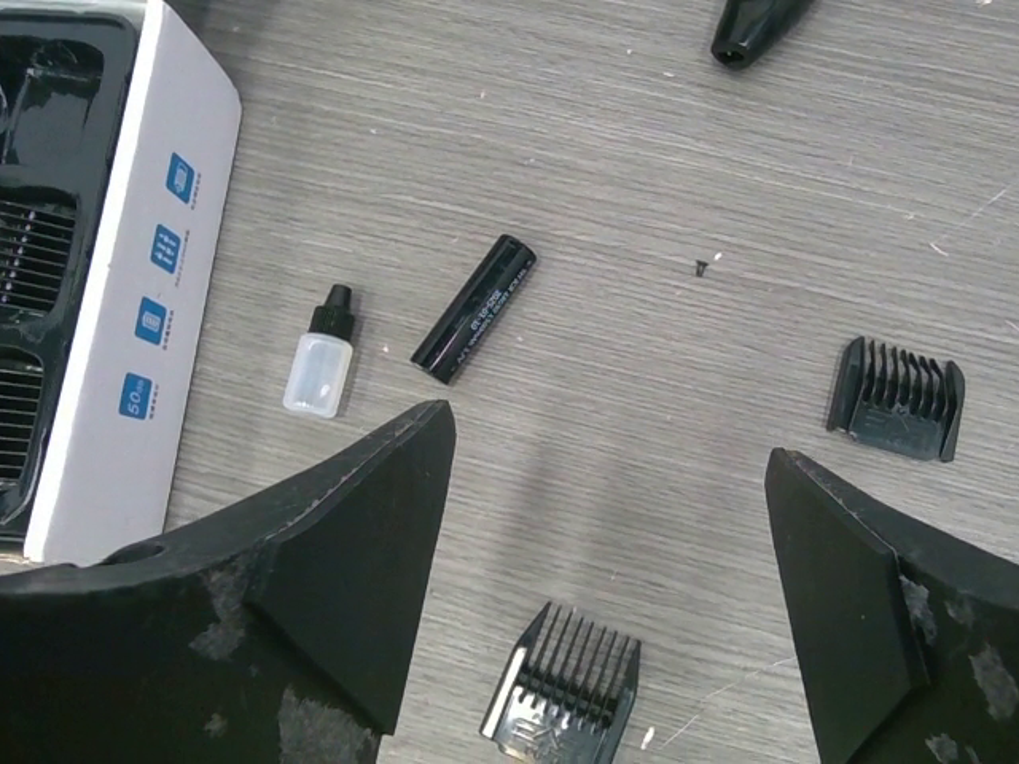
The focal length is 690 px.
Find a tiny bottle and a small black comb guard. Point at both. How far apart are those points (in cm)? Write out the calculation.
Tiny bottle: at (324, 350), depth ≈ 27.2 cm
Small black comb guard: at (897, 405), depth ≈ 27.2 cm
Offset across the image ≈ 22.8 cm
Depth offset = 27.2 - 27.2 = 0.0 cm
Total distance = sqrt(offset across the image^2 + depth offset^2) = sqrt(22.8^2 + 0.0^2) = 22.8 cm
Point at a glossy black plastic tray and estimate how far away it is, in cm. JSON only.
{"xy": [34, 67], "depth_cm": 26.5}
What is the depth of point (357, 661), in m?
0.103
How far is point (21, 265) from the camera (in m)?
0.247
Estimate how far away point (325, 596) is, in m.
0.092
